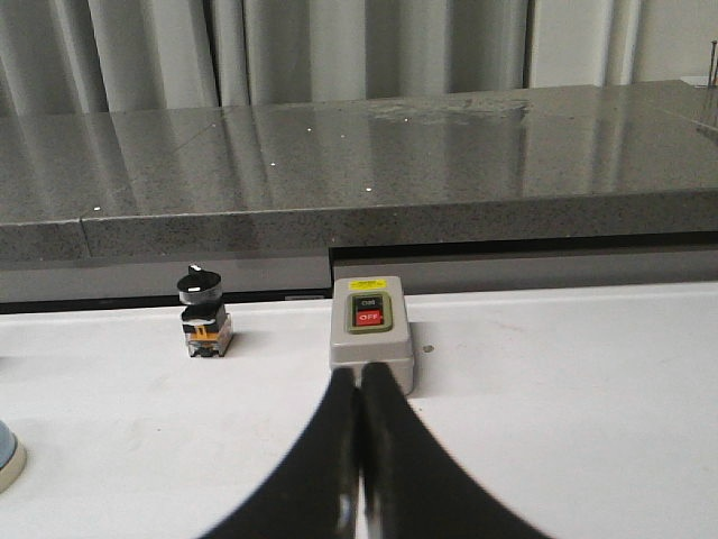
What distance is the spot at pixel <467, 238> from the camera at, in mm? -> Approximately 501 millimetres.
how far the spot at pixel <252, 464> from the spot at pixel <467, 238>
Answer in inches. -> Approximately 10.5 inches.
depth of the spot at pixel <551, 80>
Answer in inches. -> Approximately 41.7 inches.
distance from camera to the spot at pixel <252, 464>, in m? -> Approximately 0.352 metres.
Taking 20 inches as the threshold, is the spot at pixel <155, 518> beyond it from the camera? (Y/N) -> N.
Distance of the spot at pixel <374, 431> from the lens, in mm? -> Approximately 86 millimetres.
